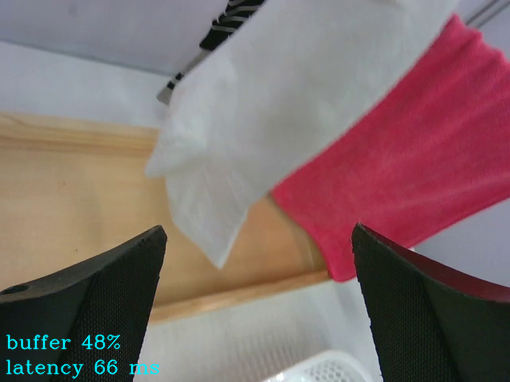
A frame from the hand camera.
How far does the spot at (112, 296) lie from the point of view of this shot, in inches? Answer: 3.8 in
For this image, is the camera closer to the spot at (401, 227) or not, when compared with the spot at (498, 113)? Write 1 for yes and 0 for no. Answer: 0
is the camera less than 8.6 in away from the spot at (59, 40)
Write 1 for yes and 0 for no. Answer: 0
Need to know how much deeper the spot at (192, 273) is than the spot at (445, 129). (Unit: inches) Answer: 3.2 in
